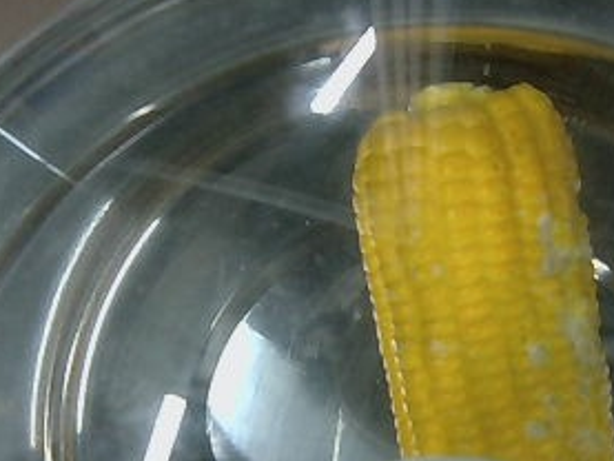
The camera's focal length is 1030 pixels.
For the point at (158, 27) versus the point at (495, 435), the deeper object is the point at (495, 435).
For the point at (304, 21) versus the point at (572, 205), the deeper object is the point at (572, 205).
For the point at (426, 284) versus the point at (417, 16), the deeper object is the point at (426, 284).
The z-distance from the camera to the point at (437, 304) is 21.8cm.
The straight-line distance between the point at (417, 16) and the point at (304, 21) is 2.0cm.
